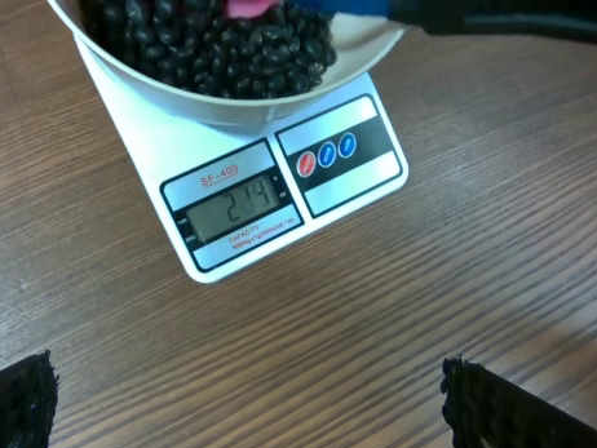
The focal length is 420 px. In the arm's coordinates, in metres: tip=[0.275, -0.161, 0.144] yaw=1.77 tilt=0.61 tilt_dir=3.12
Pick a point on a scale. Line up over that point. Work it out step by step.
Scale: at (363, 181)
Where the gripper would land: (219, 325)
Offset right in the image: about 0.086 m
Offset up in the image: about 0.088 m
Image right, in the arm's axes = (cos(yaw), sin(yaw)) = (cos(1.77), sin(1.77)) = (-0.198, 0.980)
Image up, in the arm's axes = (-sin(yaw), cos(yaw)) = (-0.980, -0.198)
Move = offset right * image right + offset up * image up = 0.086 * (-0.198, 0.980) + 0.088 * (-0.980, -0.198) = (-0.103, 0.067) m
Target = tip + move = (0.275, -0.161) + (-0.103, 0.067) = (0.172, -0.094) m
Distance to move = sqrt((-0.103)^2 + 0.067^2) = 0.123 m
Lined up to begin with (within 0.02 m)? 0.123 >= 0.02, so no
